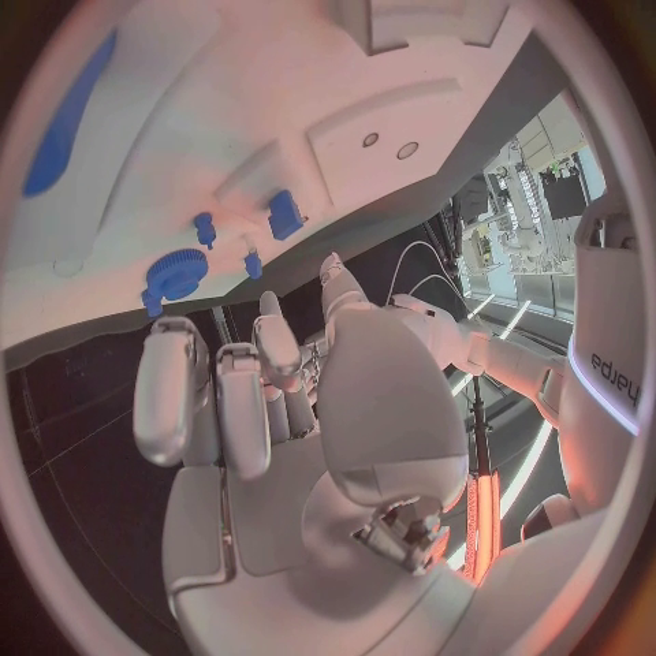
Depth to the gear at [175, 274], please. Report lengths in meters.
Depth: 0.128 meters.
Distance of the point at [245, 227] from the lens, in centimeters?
Estimated at 15.6 centimeters.
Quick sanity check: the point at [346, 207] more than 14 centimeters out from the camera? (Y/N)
Y
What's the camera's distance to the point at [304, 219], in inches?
The depth is 7.1 inches.
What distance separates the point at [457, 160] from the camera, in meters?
The camera is 0.171 meters from the point at [457, 160].
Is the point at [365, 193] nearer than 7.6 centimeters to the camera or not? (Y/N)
N
